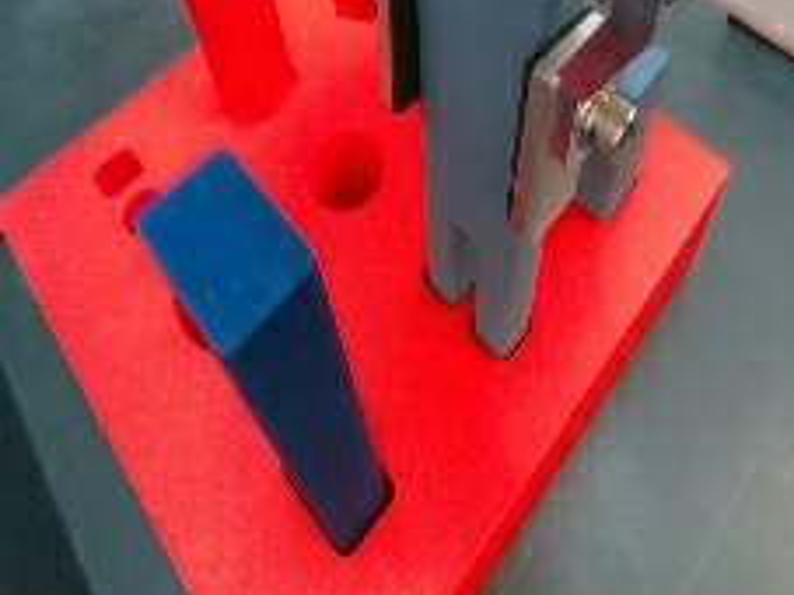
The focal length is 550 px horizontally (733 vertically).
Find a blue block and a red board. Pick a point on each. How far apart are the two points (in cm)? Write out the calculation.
Blue block: pixel (246, 278), depth ≈ 9.4 cm
Red board: pixel (466, 439), depth ≈ 18.5 cm
Offset across the image ≈ 6.1 cm
Depth offset = 18.5 - 9.4 = 9.1 cm
Distance = √(offset across the image² + depth offset²) = √(6.1² + 9.1²) = 11.0 cm
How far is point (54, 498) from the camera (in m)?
0.23
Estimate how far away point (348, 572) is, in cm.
16.8
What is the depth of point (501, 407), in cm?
18.9
